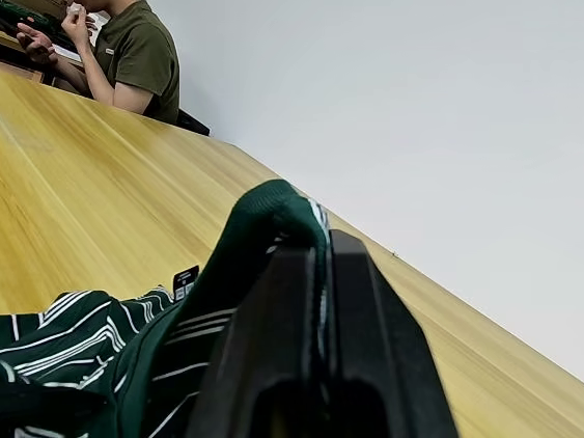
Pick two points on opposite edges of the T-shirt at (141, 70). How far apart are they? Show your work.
Physical size ≈ 17.2 cm
Opposite edges: (124, 83), (174, 48)
Size in the image = √((174 - 124)² + (83 - 48)²) = 61 px
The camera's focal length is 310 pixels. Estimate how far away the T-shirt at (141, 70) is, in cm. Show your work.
Distance from the camera = focal length · physical size / size in the image = 310 · 17.2 / 61 = 87.4 cm
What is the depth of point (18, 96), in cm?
56.1
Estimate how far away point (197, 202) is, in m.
0.55
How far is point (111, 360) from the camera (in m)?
0.20
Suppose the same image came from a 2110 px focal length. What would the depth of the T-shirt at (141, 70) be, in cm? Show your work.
Distance from the camera = focal length · physical size / size in the image = 2110 · 17.2 / 61 = 595.0 cm
